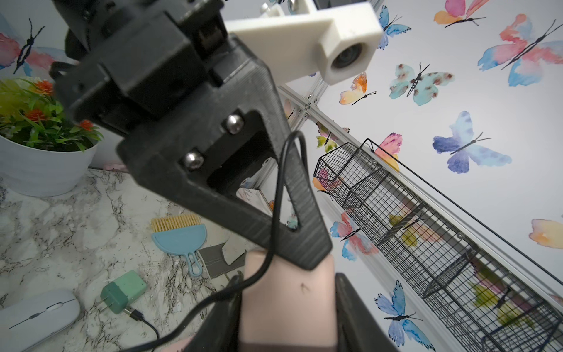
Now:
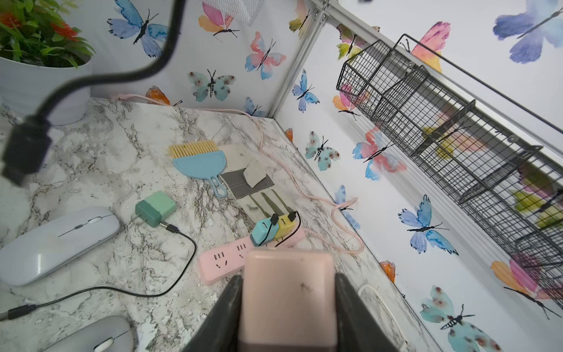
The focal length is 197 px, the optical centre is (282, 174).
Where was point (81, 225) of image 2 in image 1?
[37, 313]
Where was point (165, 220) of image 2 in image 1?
[130, 305]
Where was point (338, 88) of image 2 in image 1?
[315, 175]
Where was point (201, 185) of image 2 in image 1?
[177, 262]
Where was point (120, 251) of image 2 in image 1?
[71, 345]
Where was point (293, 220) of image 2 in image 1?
hidden
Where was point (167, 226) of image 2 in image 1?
[131, 312]
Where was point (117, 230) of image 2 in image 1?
[75, 318]
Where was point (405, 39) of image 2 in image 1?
[368, 142]
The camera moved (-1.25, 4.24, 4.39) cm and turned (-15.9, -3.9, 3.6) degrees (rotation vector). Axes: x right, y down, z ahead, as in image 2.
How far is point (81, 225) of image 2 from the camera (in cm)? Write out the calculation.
Same point in image 1: (37, 313)
Lens distortion: small, but non-square pixels can throw off triangulation
Estimated depth ≈ 26.4 cm
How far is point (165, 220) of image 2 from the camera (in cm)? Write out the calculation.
Same point in image 1: (130, 305)
Lens distortion: small, but non-square pixels can throw off triangulation
Estimated depth ≈ 34.7 cm
